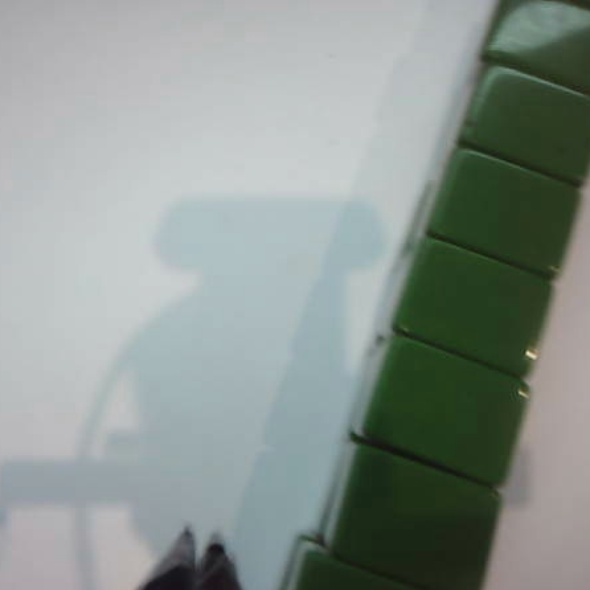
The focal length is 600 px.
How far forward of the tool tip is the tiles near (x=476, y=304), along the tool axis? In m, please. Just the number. 0.101
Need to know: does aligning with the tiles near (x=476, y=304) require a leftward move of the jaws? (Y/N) N
